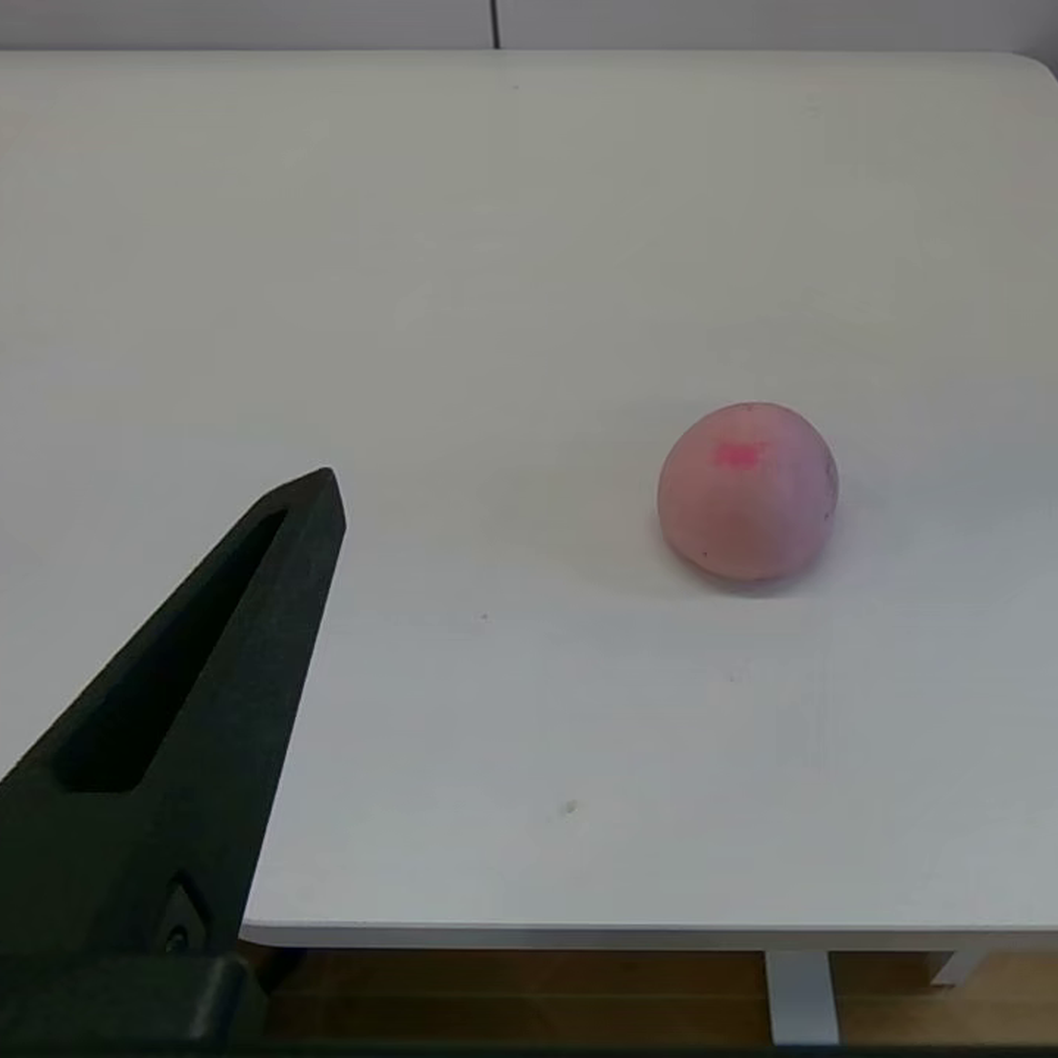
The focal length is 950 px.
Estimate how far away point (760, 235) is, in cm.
44.9
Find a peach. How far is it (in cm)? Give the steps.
Location: (748, 492)
Edge pixels: (747, 403), (747, 588)
Size in the image = 588 - 403 = 185 px
True size ≈ 5.8 cm
Depth = focal length * true size / size in the image = 950 * 5.8 / 185 = 29.8 cm
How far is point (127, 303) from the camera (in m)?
0.416
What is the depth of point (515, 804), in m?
0.253
